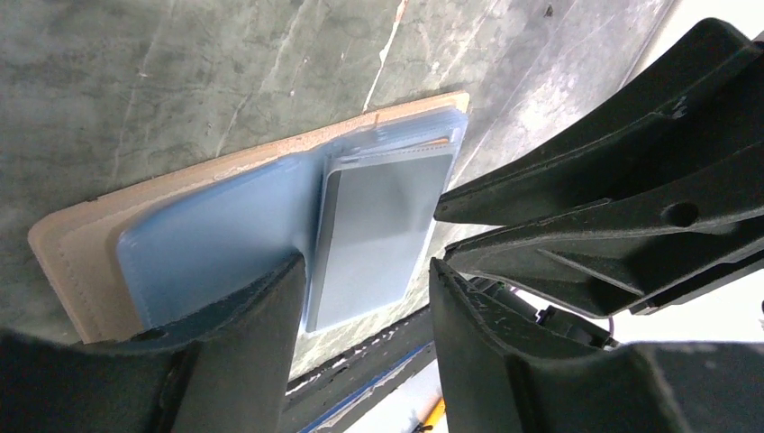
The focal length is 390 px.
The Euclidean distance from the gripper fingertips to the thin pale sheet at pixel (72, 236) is 4 inches.
